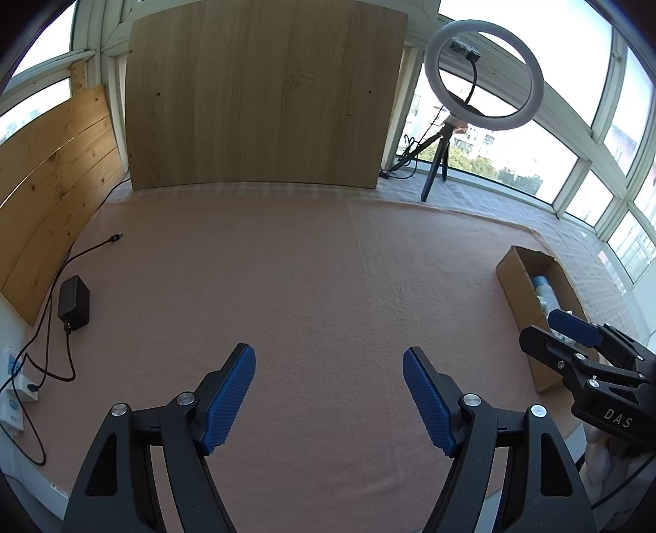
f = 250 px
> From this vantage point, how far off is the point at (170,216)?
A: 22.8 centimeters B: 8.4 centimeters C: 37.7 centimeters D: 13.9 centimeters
C
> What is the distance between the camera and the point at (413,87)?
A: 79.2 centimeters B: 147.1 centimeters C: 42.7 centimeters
C
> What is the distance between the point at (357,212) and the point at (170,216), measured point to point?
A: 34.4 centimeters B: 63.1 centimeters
A
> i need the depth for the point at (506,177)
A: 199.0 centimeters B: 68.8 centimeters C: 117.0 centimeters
B
